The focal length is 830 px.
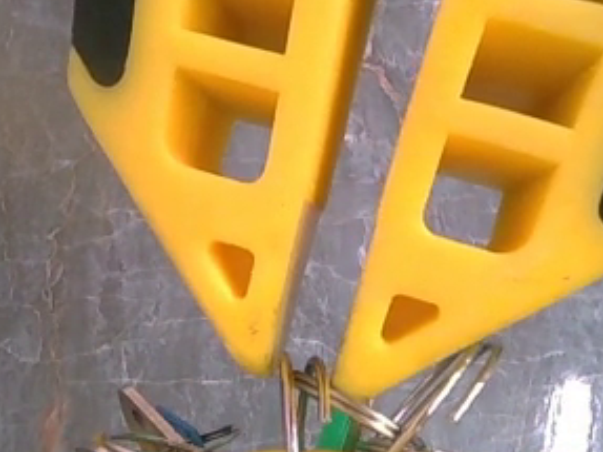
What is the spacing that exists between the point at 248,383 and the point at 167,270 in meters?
0.04

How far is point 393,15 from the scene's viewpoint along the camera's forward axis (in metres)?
0.31

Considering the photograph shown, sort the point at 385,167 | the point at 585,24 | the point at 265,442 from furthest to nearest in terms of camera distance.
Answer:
the point at 385,167 → the point at 265,442 → the point at 585,24

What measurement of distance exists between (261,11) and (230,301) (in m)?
0.03

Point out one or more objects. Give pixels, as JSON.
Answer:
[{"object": "keyring", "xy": [295, 421]}]

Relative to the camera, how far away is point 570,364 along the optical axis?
0.24m

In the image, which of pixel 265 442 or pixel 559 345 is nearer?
pixel 265 442

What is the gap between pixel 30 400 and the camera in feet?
0.71

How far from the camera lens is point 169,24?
0.257 feet

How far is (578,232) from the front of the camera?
77 millimetres

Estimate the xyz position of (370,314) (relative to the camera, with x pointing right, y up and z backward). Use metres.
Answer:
(0.007, -0.009, -0.083)

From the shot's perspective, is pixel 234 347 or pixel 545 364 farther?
pixel 545 364

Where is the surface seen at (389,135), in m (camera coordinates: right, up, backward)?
(0.030, 0.030, -0.277)

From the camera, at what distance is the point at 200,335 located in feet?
0.76

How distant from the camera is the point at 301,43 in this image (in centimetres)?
7.6

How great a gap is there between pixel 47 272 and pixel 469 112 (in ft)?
0.60

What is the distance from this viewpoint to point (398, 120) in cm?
28.1

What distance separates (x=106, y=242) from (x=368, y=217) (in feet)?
0.26
